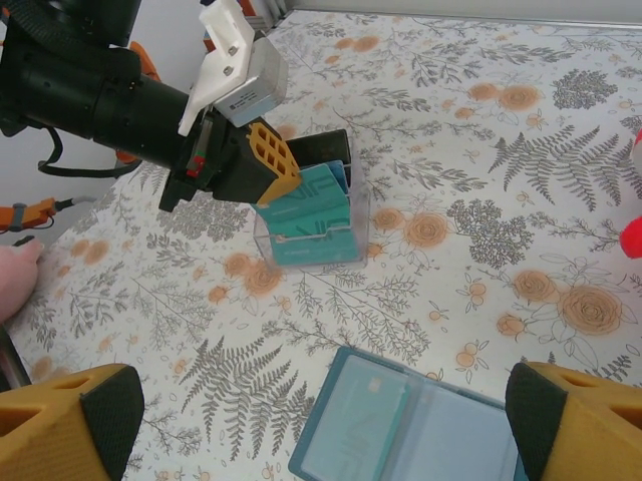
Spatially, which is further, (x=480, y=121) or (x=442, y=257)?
(x=480, y=121)

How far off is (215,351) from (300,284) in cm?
10.7

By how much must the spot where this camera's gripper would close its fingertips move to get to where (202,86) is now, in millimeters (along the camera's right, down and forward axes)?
(-76, -130, 154)

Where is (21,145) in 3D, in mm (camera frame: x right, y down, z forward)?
(-454, -142, 592)

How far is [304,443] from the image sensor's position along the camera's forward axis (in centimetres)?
30.7

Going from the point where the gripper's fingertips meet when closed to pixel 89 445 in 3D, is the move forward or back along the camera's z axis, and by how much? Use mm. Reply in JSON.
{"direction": "back", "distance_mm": 19}

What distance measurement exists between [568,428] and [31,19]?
0.296 m

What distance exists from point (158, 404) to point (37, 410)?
35.2cm

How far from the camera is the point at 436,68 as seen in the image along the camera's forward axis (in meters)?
0.509

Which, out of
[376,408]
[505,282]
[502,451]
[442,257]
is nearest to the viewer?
[502,451]

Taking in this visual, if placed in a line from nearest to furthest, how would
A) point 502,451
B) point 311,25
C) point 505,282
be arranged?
point 502,451 → point 505,282 → point 311,25

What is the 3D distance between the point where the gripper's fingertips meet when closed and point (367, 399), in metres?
0.235

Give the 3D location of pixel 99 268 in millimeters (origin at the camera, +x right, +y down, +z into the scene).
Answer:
(-298, 38, 526)

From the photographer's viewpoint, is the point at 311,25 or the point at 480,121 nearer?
the point at 480,121

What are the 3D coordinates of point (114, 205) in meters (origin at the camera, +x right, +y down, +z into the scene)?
(-0.314, -0.051, 0.596)

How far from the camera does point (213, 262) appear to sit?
45.8cm

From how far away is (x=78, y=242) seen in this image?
1.891 feet

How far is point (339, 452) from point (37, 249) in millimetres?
497

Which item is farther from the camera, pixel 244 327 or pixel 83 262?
pixel 83 262

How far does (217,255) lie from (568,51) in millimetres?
464

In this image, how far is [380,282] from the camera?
369mm

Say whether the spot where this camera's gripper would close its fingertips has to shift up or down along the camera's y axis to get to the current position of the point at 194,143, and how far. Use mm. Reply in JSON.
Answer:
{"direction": "up", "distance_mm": 97}

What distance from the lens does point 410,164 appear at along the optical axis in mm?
435

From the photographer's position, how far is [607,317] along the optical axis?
0.288m

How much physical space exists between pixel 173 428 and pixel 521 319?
31.7cm

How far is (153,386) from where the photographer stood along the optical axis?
39.3 cm

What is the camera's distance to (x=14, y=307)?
0.516m
